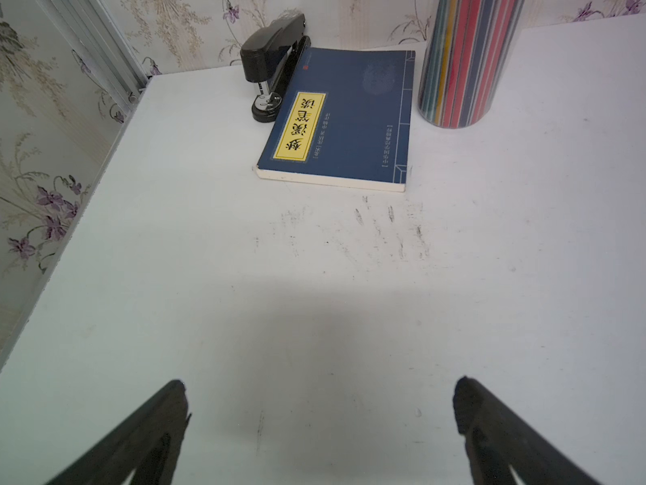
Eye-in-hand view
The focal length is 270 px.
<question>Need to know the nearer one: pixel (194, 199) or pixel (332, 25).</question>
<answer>pixel (194, 199)</answer>
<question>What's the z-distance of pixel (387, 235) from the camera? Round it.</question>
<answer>0.20 m</answer>
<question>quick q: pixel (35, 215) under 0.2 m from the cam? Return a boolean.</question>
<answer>false</answer>
